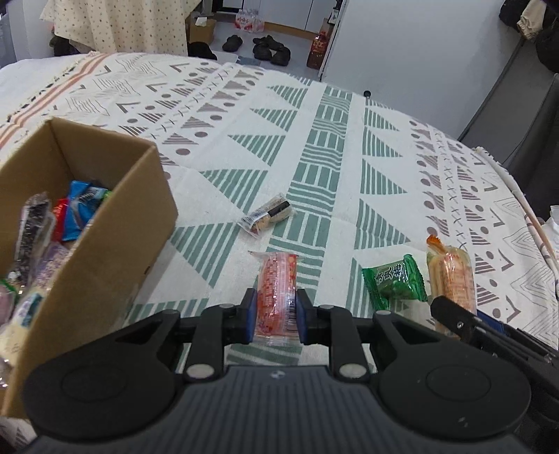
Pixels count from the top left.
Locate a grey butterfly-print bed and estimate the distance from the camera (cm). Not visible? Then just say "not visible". not visible
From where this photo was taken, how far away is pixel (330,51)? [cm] 117.7 cm
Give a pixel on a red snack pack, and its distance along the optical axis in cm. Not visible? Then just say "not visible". (277,297), 13.7 cm
